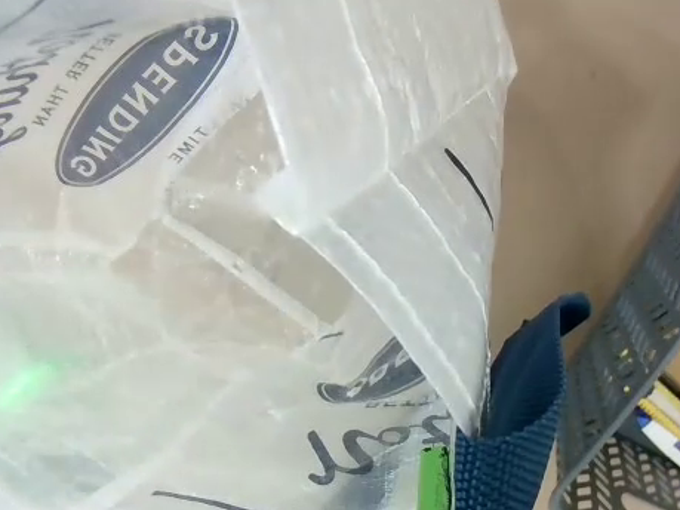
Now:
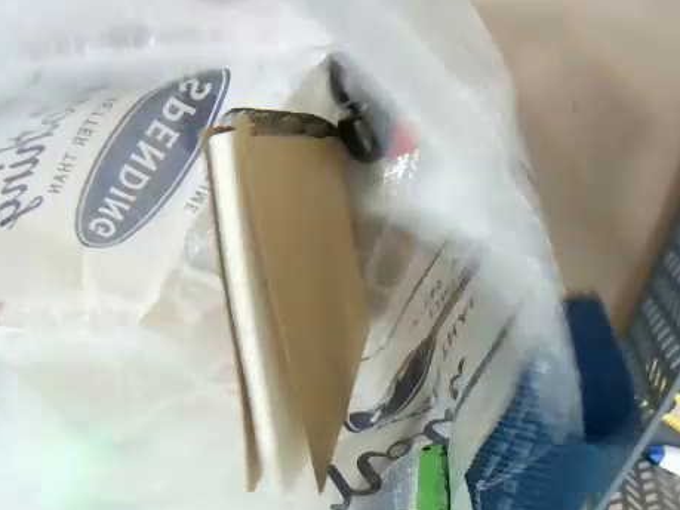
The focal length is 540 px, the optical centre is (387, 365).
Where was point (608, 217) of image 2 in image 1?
[609, 187]
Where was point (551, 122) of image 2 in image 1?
[566, 86]
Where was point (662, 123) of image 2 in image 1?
[676, 105]
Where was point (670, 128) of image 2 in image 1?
out of view
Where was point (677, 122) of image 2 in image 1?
out of view
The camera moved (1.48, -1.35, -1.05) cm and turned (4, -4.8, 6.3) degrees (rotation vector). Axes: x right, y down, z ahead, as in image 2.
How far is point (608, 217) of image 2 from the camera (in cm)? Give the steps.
In image 1: (609, 187)
Lens distortion: too large to triangulate
Estimated depth ≈ 33.2 cm
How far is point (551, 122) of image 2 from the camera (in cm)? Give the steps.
In image 1: (566, 86)
Lens distortion: too large to triangulate
Estimated depth ≈ 31.8 cm
